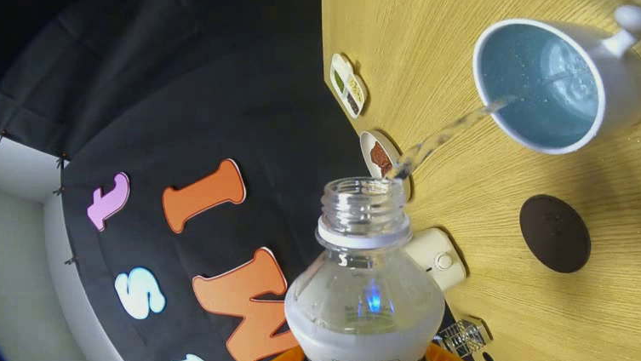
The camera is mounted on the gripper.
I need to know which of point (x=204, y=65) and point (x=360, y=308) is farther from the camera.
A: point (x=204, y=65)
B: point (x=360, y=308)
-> A
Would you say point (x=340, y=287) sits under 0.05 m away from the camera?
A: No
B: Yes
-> A
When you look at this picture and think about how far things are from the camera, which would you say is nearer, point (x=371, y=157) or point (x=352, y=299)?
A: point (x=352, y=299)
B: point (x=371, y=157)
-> A
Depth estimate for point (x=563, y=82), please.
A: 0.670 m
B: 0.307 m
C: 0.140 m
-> C
